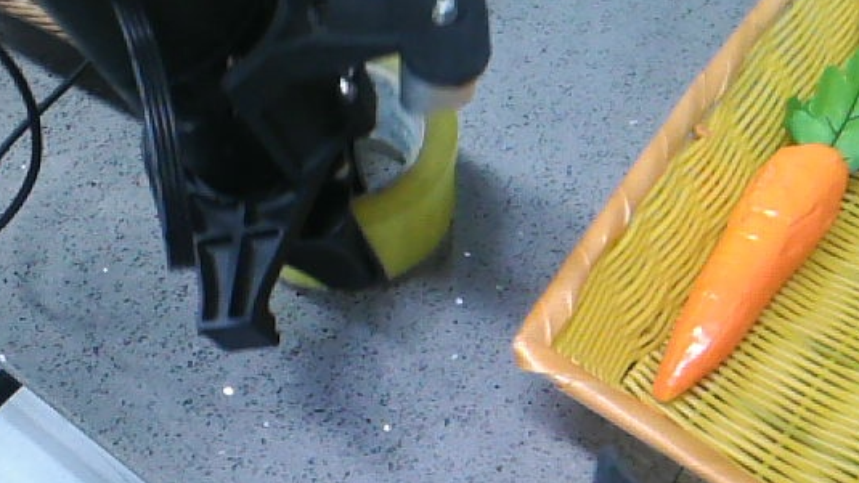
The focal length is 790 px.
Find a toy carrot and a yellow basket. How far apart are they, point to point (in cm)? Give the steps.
Toy carrot: pixel (787, 209), depth: about 33.6 cm
Yellow basket: pixel (795, 429), depth: about 32.2 cm
Gap across the image: about 9.1 cm
Depth gap = 33.6 - 32.2 = 1.4 cm
Straight-line distance = sqrt(gap across the image^2 + depth gap^2) = sqrt(9.1^2 + 1.4^2) = 9.2 cm
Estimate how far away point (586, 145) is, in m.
0.416
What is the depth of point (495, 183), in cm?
40.5
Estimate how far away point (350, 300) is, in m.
0.372
